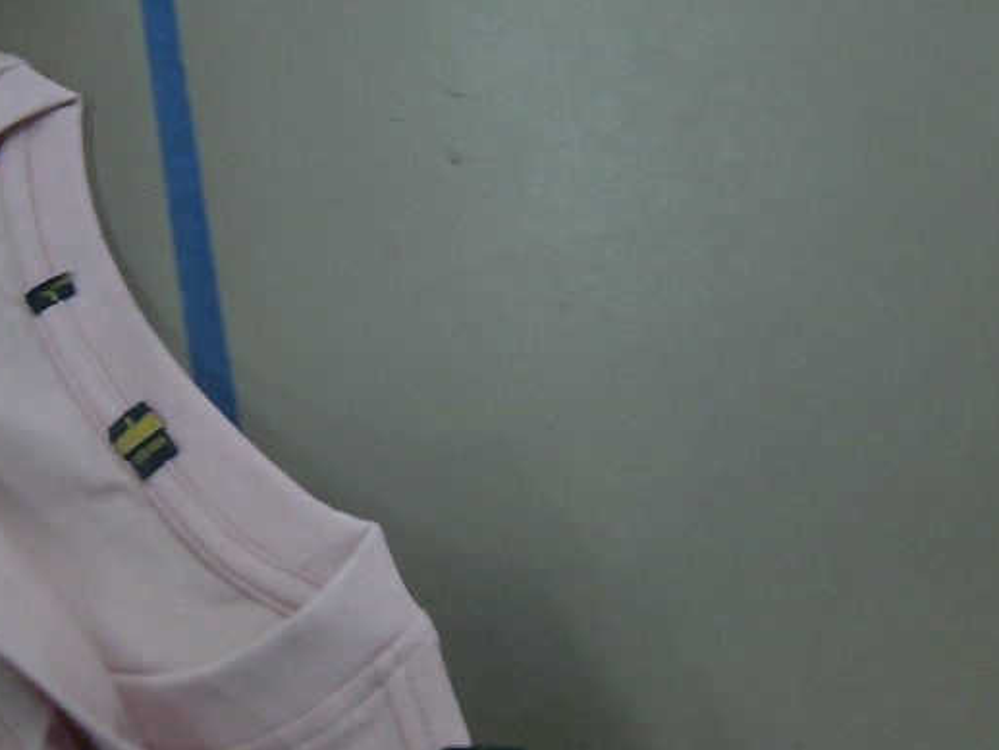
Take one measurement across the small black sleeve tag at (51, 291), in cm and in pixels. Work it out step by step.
True span ~ 1.2 cm
Opposite edges: (30, 303), (72, 281)
Span in pixels = sqrt((72 - 30)**2 + (303 - 281)**2) = 47 px
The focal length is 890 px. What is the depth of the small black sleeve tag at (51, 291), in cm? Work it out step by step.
Depth = focal length * true span / span in pixels = 890 * 1.2 / 47 = 22.7 cm
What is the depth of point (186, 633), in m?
0.197
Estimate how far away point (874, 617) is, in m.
0.199
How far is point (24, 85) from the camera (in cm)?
25.2
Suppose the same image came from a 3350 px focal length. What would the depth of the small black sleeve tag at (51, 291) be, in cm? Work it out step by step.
Depth = focal length * true span / span in pixels = 3350 * 1.2 / 47 = 85.5 cm
